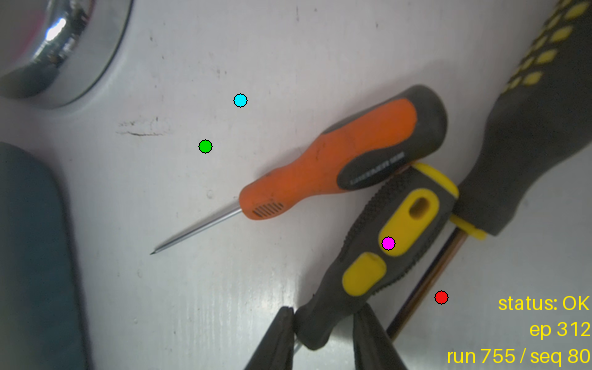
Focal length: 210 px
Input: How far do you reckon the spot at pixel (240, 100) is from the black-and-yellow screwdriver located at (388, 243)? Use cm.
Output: 9.3 centimeters.
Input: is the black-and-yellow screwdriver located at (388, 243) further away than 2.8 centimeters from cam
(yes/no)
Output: Yes.
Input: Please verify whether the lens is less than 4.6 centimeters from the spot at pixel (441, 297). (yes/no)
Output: No.
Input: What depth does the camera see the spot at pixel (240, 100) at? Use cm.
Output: 10.5 centimeters.
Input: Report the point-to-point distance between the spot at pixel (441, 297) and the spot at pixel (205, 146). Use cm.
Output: 13.3 centimeters.
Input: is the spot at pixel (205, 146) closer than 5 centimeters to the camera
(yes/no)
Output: No.
